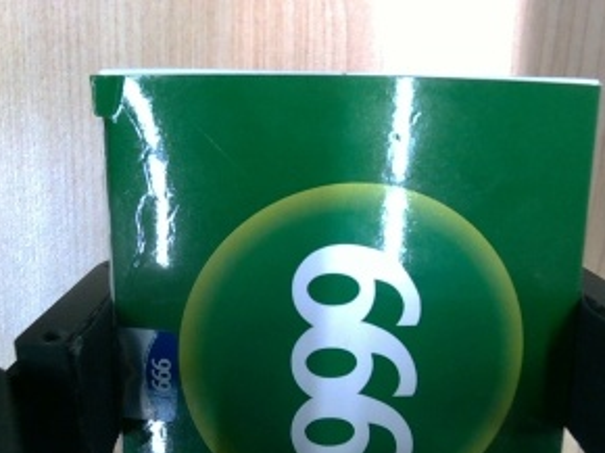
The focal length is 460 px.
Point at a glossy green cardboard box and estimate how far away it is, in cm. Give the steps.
Pixel: (347, 209)
Opposite edges: (114, 284), (579, 287)
Apparent size = √((579 - 114)² + (287 - 284)²) = 465 px
True size ≈ 7.6 cm
Distance from the camera = focal length × true size / apparent size = 460 × 7.6 / 465 = 7.5 cm
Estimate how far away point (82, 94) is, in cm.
13.4
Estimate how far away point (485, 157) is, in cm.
6.8
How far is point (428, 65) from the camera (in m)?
0.136
